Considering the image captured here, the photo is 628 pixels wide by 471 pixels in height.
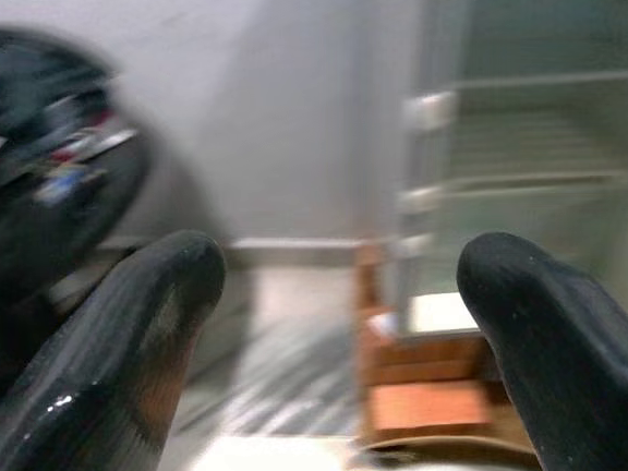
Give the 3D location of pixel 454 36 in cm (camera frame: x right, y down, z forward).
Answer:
(14.9, -21.2, 47.0)

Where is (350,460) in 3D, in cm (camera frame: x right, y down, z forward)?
(6.8, 41.8, 83.5)

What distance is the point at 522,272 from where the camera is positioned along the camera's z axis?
0.079 m

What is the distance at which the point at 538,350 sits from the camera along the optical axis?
2.88 inches

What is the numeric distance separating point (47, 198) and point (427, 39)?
0.569 metres

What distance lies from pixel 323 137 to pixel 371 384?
54.0 cm

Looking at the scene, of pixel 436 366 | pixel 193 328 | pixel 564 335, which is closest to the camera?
pixel 564 335

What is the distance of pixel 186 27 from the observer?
898 mm

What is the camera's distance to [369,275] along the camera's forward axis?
102.2 cm

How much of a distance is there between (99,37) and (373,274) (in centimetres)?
76.8

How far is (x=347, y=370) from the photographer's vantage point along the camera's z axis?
0.973 meters

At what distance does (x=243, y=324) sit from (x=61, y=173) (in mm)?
534

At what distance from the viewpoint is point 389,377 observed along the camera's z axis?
0.880 meters

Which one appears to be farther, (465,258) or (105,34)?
(105,34)

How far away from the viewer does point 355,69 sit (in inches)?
36.39

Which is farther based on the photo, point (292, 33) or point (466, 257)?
point (292, 33)

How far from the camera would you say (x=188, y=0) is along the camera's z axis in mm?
870

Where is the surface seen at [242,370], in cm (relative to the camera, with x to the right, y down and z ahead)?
(-15.6, 29.3, 98.0)

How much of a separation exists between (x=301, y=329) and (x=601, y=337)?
40.11 inches

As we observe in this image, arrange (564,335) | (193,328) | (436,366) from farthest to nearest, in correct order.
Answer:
(436,366) > (193,328) > (564,335)

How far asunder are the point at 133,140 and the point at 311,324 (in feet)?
1.856

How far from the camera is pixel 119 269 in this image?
0.246 ft

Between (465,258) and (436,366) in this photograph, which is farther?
(436,366)
